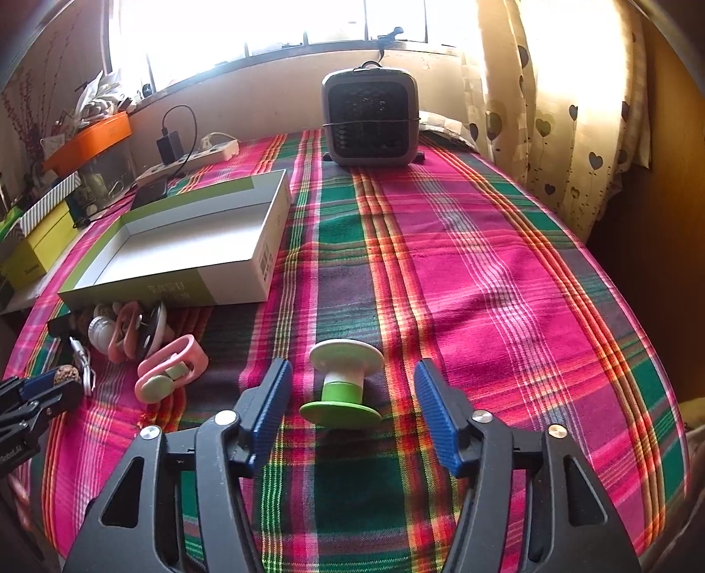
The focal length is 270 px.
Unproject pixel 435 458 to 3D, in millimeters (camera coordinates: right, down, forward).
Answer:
(37, 70, 99)

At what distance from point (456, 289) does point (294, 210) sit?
171mm

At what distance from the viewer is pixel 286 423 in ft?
0.384

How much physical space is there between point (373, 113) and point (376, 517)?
0.355m

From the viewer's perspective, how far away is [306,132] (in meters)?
0.522

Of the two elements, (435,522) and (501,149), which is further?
(501,149)

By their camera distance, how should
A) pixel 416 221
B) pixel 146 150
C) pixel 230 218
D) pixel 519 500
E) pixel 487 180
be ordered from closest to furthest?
pixel 519 500 < pixel 416 221 < pixel 230 218 < pixel 487 180 < pixel 146 150

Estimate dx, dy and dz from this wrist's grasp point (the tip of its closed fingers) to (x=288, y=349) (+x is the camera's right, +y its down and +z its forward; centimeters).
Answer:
(-3.6, -0.7, 1.7)

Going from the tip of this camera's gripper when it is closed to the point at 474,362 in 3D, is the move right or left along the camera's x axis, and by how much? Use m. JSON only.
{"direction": "right", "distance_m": 0.064}

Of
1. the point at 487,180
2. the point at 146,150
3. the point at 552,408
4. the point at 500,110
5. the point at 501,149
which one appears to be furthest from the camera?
the point at 146,150

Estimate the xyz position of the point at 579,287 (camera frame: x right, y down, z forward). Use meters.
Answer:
(0.184, -0.007, 0.160)

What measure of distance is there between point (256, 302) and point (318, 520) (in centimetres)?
13.4

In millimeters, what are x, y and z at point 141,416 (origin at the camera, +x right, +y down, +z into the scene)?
(-126, 72, 114)

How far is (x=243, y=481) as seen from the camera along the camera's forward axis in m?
0.096

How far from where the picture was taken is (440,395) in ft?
0.281

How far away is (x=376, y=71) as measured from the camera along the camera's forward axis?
0.764 ft

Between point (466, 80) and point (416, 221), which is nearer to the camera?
point (416, 221)

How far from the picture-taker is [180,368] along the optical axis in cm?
12.3

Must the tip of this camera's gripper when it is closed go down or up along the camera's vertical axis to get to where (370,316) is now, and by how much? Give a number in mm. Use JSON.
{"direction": "up", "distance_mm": 25}

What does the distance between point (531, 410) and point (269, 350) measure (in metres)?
0.146

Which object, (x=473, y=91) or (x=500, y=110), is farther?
(x=473, y=91)

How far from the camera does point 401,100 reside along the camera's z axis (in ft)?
0.817

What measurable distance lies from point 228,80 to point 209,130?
0.456 feet

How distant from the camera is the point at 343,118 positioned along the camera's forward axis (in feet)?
0.903

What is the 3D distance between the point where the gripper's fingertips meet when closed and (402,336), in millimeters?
34

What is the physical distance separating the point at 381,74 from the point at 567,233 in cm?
26.7

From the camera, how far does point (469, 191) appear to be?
269 mm
